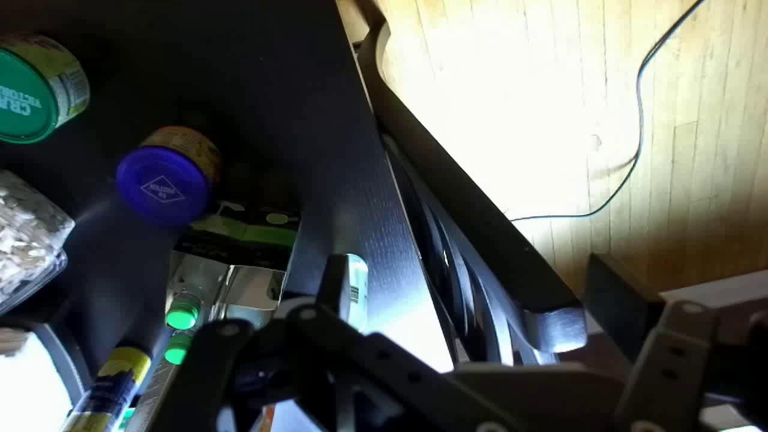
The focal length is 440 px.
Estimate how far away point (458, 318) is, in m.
0.70
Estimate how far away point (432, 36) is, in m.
1.22
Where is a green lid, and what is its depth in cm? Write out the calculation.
Position in the image: (27, 98)
Endpoints: (29, 63), (29, 143)
Span in the image = 143 - 63 = 80 px
Real span ~ 7.6 cm
Distance from the camera = focal length * real span / span in the image = 440 * 7.6 / 80 = 41.8 cm
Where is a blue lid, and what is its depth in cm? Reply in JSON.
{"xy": [164, 185], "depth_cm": 44.1}
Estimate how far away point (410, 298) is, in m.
0.62
